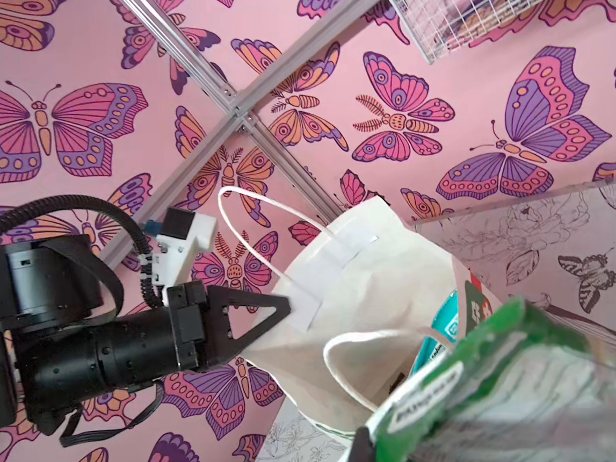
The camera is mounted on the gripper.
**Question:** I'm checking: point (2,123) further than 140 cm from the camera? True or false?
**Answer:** false

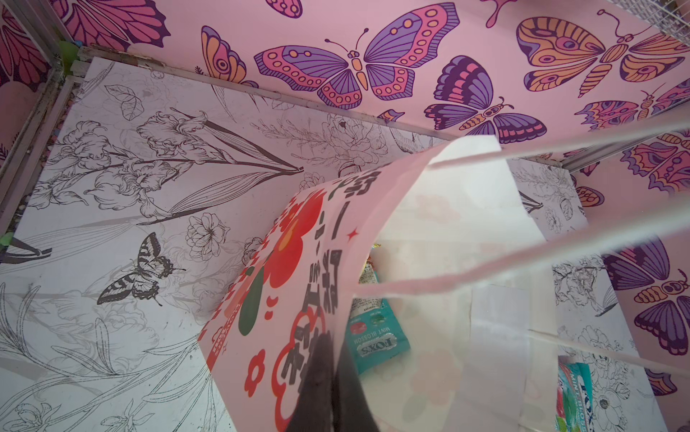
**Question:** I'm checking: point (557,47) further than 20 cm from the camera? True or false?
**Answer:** true

